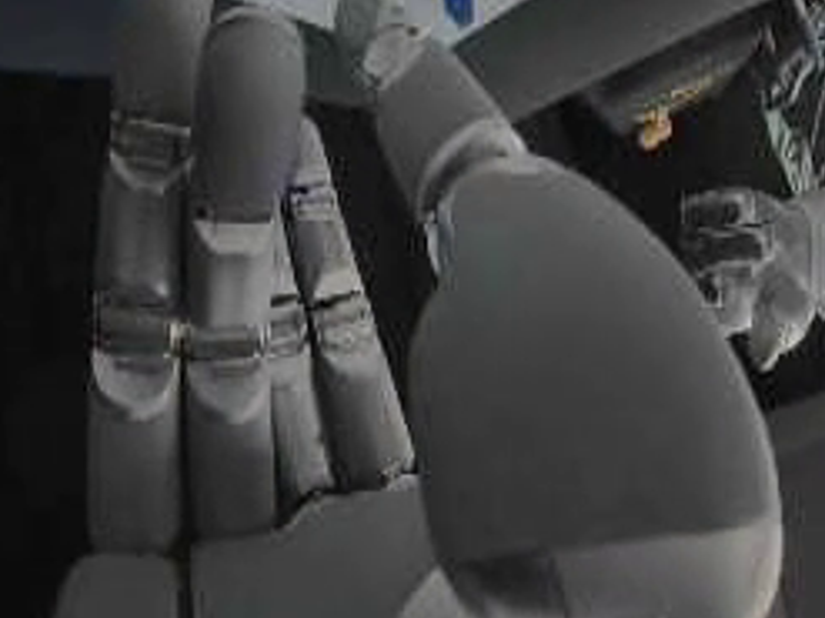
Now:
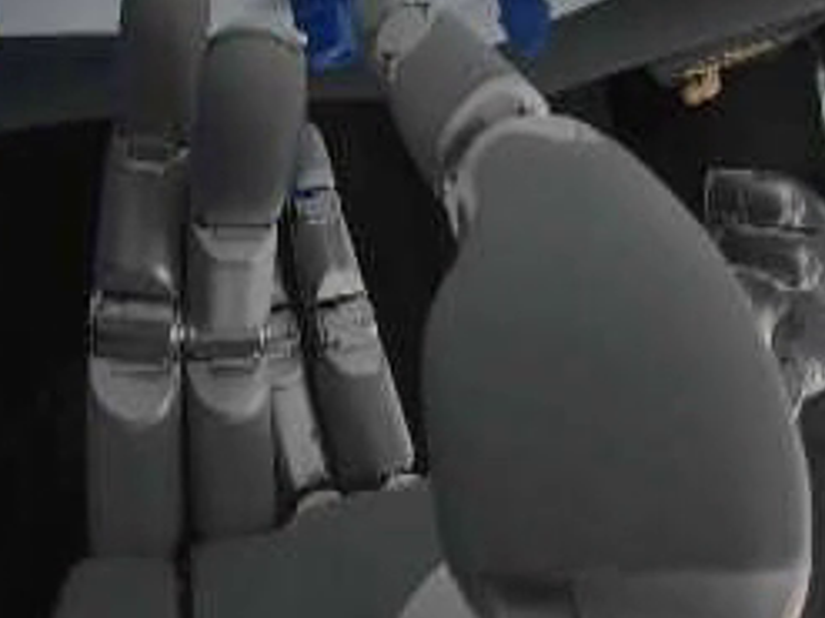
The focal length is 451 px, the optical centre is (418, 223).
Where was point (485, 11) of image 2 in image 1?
[436, 8]
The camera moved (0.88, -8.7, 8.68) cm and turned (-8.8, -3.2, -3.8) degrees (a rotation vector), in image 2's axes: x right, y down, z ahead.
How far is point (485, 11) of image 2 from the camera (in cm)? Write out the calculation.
Match in image 1: (436, 8)
Lens distortion: too large to triangulate
Estimated depth ~ 20.3 cm
